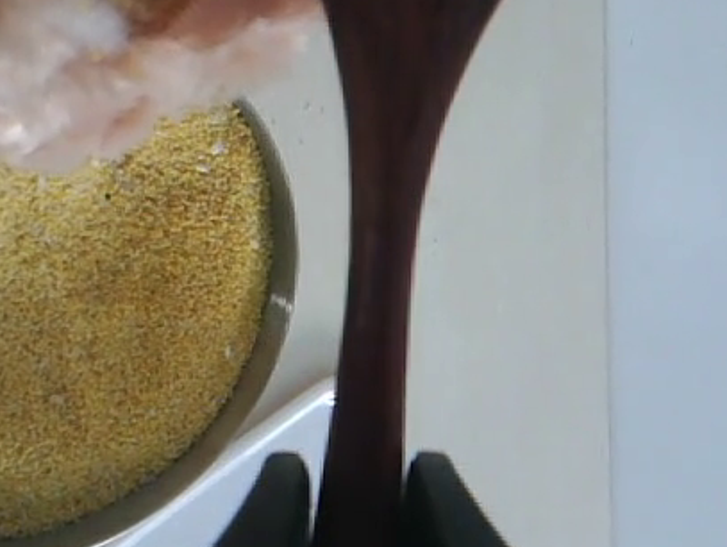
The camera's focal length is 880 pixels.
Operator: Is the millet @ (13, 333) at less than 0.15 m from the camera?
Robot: no
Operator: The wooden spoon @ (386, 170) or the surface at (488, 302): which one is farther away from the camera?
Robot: the surface at (488, 302)
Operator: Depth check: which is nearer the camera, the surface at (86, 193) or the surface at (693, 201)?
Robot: the surface at (86, 193)
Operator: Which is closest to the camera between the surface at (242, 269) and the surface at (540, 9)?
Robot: the surface at (242, 269)
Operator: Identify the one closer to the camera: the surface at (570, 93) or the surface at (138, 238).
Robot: the surface at (138, 238)
